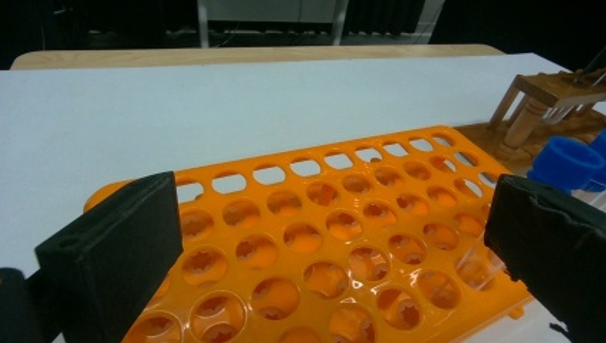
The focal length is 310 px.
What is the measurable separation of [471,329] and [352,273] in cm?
5.4

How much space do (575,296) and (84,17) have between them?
84.77 inches

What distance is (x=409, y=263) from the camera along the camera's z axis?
0.480 ft

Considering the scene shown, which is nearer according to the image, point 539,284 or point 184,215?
point 539,284

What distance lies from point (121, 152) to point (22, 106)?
0.11 meters

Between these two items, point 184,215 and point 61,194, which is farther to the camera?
point 61,194

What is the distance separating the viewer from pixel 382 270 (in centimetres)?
14.1

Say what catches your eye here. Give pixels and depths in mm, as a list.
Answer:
- rack (322, 237): 148 mm

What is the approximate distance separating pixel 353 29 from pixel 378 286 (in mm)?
2547

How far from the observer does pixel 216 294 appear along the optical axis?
0.12 meters

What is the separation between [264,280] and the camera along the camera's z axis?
0.422ft

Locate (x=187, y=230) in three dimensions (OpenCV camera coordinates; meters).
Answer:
(-0.054, 0.028, 0.147)

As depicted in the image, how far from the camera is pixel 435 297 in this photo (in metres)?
0.14

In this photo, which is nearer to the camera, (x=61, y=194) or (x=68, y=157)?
(x=61, y=194)

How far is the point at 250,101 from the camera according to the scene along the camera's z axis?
0.32 meters

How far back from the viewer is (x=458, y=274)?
14.5 cm

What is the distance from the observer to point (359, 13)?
7.570 ft

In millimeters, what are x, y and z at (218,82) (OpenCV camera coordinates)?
(-92, -98, 344)
